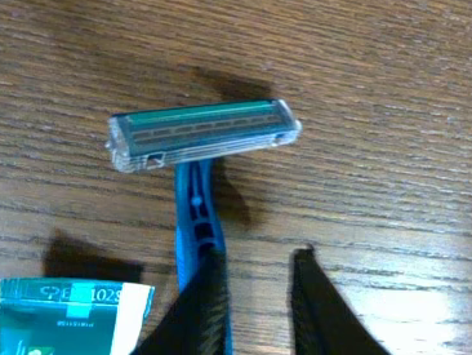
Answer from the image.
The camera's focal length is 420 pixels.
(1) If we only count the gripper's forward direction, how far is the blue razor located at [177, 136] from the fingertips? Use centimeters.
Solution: about 0.6 cm
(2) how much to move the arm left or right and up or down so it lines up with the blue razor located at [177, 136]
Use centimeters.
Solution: 1.7 cm to the left, then 3.1 cm up
